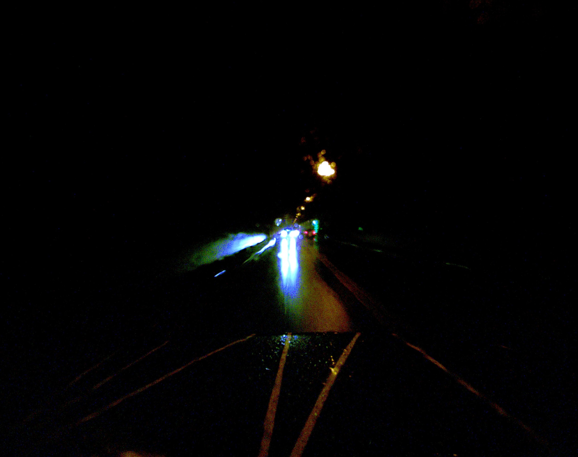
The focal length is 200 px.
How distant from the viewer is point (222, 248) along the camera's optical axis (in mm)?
10620

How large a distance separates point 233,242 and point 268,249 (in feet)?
14.8

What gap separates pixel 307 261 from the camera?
33.2 feet

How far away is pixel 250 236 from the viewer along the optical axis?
18175 millimetres

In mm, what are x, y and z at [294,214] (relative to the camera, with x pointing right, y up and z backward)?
(993, 3989, -50928)

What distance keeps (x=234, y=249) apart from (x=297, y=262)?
4.53 metres

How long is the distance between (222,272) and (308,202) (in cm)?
2047

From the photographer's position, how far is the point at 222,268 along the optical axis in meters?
8.30

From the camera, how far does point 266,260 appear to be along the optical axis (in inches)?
421

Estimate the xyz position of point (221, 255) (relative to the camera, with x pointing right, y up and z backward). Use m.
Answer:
(-3.47, -1.23, -10.21)

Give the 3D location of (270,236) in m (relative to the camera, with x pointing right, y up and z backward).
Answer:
(-3.35, -0.99, -34.92)

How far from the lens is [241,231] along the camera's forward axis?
14809 millimetres

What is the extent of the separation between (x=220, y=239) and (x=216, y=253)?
1127 mm

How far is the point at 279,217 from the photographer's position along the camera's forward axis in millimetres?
53669

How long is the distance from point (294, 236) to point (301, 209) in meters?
5.04

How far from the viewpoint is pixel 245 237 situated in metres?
15.8

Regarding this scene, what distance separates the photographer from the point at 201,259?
316 inches
